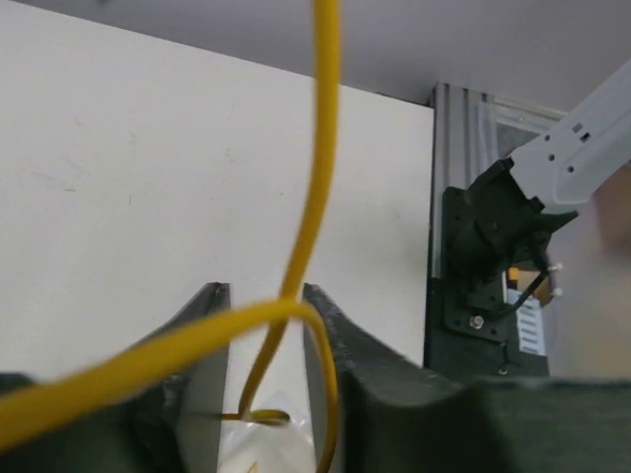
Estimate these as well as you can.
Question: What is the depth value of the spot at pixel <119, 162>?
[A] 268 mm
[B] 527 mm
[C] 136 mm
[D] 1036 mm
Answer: [B]

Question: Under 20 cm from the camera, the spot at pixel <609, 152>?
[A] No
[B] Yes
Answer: [A]

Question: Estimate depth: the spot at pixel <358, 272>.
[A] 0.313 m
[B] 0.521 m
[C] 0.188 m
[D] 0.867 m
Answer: [B]

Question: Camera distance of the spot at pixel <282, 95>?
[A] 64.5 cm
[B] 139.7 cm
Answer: [A]

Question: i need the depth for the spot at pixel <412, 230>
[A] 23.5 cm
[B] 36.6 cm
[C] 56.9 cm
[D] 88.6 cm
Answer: [C]

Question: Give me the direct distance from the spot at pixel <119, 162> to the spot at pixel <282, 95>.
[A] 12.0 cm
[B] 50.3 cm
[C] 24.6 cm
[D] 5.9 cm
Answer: [C]

